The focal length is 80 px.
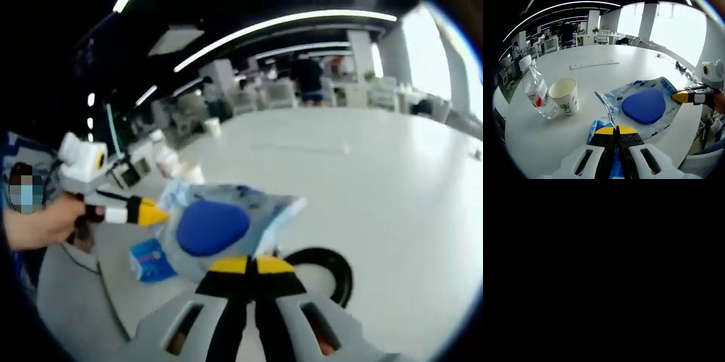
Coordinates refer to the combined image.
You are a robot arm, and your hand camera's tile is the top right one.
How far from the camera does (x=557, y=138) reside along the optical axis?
0.146m

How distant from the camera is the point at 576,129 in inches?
6.79

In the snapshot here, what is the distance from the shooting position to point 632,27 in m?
2.483

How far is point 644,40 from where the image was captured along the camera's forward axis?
2231 mm

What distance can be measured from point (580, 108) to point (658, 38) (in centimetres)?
275.0

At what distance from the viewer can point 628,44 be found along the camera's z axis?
2125 millimetres

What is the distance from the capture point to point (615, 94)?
160mm

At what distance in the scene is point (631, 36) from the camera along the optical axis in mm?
2105

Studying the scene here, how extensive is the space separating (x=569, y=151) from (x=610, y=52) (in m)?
0.720

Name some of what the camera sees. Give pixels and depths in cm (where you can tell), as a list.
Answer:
- white table [610,52]: 65.4 cm
- blue packet [593,128]: 16.9 cm
- clear bag [662,108]
- water bottle [534,89]
- paper cup [565,95]: 14.8 cm

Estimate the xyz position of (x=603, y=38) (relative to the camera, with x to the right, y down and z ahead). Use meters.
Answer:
(-0.140, -1.996, 2.695)

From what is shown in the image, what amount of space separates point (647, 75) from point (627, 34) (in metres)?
2.696

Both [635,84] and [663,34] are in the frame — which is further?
[663,34]

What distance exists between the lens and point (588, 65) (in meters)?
0.422

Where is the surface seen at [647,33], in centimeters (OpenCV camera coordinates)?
(136.7, -197.4, 199.0)

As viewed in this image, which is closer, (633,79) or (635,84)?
(635,84)

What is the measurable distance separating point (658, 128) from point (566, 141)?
20.7 centimetres

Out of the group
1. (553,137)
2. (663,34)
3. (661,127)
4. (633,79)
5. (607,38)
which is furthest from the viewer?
(607,38)
